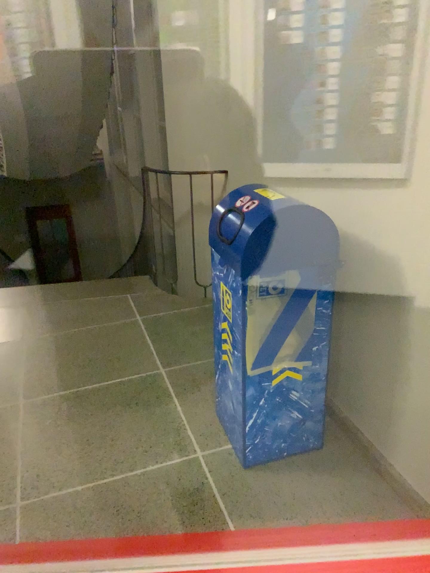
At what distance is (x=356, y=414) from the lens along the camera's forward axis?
207 cm

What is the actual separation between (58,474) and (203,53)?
2.70 meters

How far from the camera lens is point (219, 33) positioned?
2.92 meters

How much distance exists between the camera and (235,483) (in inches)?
73.6

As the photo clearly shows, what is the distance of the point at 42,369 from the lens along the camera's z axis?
2596mm

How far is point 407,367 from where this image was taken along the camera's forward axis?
1675mm

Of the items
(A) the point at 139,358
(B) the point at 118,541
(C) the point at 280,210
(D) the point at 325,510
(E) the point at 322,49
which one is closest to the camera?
(B) the point at 118,541

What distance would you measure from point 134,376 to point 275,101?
1.76 meters

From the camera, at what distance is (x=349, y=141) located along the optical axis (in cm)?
181

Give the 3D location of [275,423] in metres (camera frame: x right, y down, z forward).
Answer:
(0.25, 0.57, 1.91)

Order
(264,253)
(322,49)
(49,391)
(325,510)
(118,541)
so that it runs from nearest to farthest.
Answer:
(118,541), (264,253), (325,510), (322,49), (49,391)

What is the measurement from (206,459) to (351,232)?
105 centimetres

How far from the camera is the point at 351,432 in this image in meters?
2.10

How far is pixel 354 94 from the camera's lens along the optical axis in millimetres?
1733

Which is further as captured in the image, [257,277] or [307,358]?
[307,358]

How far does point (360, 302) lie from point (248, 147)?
123 centimetres

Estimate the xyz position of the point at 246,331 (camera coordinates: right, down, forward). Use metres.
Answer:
(0.12, 0.18, 1.71)

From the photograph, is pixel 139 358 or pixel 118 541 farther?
pixel 139 358

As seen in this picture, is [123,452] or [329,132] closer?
[123,452]

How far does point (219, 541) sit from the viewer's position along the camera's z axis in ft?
1.45

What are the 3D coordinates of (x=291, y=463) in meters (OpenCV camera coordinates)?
(0.32, 0.76, 1.97)

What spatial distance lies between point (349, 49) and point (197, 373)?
1.37m

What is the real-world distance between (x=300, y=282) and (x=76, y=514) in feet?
3.81
